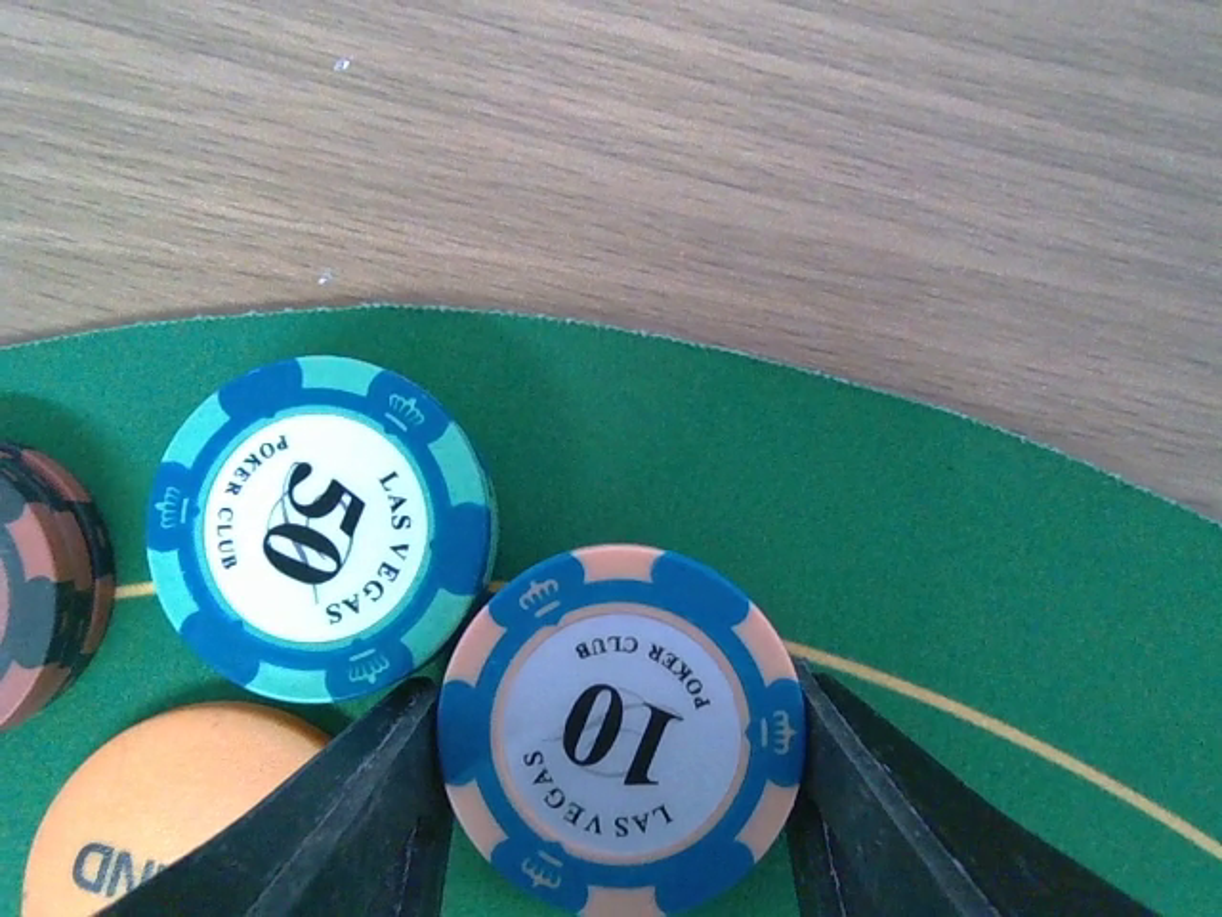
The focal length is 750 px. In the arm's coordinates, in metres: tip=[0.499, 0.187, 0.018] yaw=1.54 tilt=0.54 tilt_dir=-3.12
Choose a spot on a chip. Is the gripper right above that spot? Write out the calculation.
Chip: at (621, 730)
Spot straight below the gripper: (617, 718)
Gap right in the image ≈ 0.001 m
Gap up in the image ≈ 0.003 m
Image right, in the arm's axes = (cos(yaw), sin(yaw)) = (cos(1.54), sin(1.54)) = (0.031, 1.000)
Image up, in the arm's axes = (-sin(yaw), cos(yaw)) = (-1.000, 0.031)
Move = gap right · image right + gap up · image up = 0.001 · (0.031, 1.000) + 0.003 · (-1.000, 0.031) = (-0.003, 0.001) m
Goal = tip + move = (0.499, 0.187) + (-0.003, 0.001) = (0.496, 0.188) m
Distance to move = √((-0.003)² + 0.001²) = 0.003 m
Lined up (within 0.02 m)? 0.003 < 0.02, so yes
